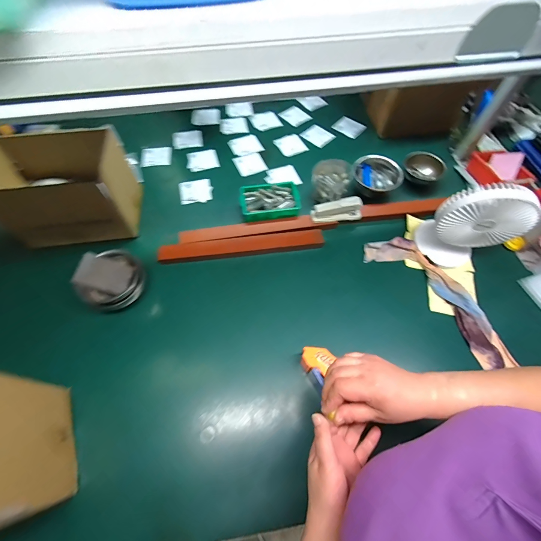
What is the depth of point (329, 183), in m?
0.705
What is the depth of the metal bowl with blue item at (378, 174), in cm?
75.0
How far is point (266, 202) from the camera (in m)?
0.709
